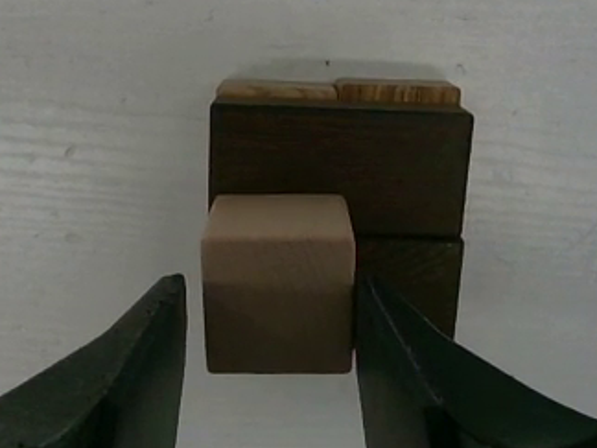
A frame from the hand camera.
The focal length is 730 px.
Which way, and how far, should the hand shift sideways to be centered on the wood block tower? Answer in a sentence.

The TCP must translate sideways to align with the wood block tower, by 15 millimetres to the right.

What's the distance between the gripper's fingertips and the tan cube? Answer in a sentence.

The distance from the fingertips to the tan cube is 5 millimetres.

